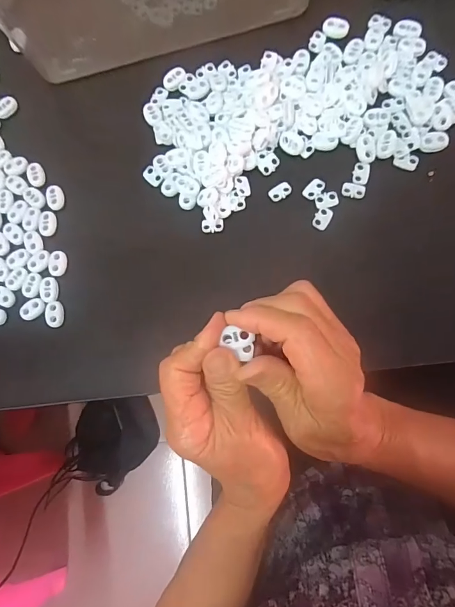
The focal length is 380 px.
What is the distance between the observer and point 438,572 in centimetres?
22.4

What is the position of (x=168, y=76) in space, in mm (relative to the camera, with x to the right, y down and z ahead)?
(-54, -200, 373)

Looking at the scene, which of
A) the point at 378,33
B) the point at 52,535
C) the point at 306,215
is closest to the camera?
the point at 306,215

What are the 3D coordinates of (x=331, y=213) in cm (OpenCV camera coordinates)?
(8.6, -7.1, 33.0)

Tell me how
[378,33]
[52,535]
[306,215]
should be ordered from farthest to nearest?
[52,535]
[378,33]
[306,215]

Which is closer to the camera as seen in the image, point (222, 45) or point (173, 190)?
point (173, 190)

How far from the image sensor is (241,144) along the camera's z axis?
339 millimetres

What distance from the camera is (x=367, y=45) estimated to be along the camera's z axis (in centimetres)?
36.6

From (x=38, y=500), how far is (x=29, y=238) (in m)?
0.811

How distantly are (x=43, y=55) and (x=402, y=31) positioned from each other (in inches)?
12.93

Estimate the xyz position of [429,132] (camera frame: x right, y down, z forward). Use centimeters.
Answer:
(16.5, -13.5, 33.9)

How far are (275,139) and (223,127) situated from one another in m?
0.045

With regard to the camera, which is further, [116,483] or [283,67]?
[116,483]

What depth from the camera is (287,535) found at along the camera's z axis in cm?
32.0

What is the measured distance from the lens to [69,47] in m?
0.396

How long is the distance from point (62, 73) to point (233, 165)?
20.1 centimetres

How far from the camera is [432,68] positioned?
35.5 cm

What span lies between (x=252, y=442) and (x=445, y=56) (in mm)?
366

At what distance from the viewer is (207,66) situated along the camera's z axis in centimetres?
37.6

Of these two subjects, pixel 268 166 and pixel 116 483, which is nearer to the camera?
pixel 268 166

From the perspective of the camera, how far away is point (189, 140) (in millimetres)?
347

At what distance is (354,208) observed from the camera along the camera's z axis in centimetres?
33.2

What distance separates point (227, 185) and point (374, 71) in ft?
0.514
